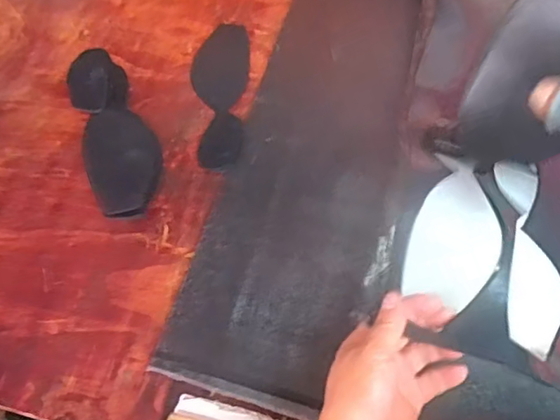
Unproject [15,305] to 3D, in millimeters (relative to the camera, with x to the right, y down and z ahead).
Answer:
(-227, 82, 488)

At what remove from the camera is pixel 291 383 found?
0.44 m

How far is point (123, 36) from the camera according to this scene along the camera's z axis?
640 mm

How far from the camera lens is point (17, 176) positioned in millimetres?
554

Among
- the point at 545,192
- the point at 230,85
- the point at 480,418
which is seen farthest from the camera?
the point at 230,85

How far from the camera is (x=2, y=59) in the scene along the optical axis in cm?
62.9

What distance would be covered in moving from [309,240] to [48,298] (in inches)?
9.12

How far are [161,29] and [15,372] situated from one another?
39.1cm

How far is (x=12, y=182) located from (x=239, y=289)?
256 millimetres

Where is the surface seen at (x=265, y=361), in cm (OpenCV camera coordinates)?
(-1.2, 12.1, 44.8)

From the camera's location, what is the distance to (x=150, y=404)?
444 mm

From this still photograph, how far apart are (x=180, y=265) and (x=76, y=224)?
0.11m

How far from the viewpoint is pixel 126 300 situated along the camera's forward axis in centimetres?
48.5

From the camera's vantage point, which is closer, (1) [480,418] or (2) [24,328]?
(1) [480,418]

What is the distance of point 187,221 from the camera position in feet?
1.71

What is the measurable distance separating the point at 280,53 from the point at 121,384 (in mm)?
374

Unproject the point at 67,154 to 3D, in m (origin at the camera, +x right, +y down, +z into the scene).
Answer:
(-0.212, -0.055, 0.566)

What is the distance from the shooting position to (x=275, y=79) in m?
0.60

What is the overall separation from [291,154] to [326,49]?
14.2 cm

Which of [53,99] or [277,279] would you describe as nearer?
[277,279]

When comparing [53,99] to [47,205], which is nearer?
[47,205]

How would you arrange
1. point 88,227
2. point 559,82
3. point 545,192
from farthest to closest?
point 88,227, point 545,192, point 559,82

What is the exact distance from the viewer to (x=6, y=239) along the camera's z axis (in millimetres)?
522
